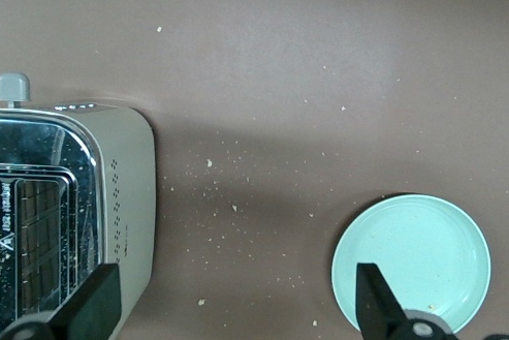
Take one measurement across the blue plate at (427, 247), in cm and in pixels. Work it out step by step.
Real span ≈ 19.6 cm
Edges: (334, 260), (490, 264)
Span in pixels = √((490 - 334)² + (264 - 260)²) = 156 px
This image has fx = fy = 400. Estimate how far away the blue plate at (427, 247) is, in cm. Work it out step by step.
Depth = focal length · real span / span in pixels = 400 · 19.6 / 156 = 50.3 cm
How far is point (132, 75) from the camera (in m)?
0.50
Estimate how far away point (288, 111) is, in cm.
50.3
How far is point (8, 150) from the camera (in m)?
0.32
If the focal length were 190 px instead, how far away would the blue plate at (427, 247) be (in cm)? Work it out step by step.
Depth = focal length · real span / span in pixels = 190 · 19.6 / 156 = 23.9 cm
